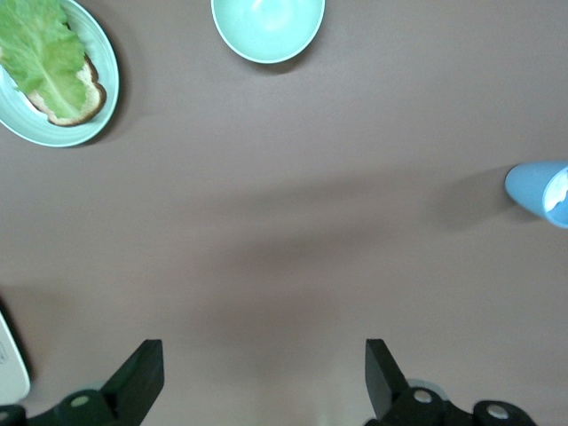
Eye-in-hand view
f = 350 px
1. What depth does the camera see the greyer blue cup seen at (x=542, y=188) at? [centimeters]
41 cm from the camera.
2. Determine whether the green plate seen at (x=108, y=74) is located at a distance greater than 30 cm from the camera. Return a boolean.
true
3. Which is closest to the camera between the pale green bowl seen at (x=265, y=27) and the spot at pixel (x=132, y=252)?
The pale green bowl seen at (x=265, y=27) is nearer.
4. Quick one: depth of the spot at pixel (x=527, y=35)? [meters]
That's 0.45 m.
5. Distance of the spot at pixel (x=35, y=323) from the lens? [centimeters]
The spot at pixel (x=35, y=323) sits about 59 cm away.
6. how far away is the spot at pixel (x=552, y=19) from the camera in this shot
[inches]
It's about 18 in away.
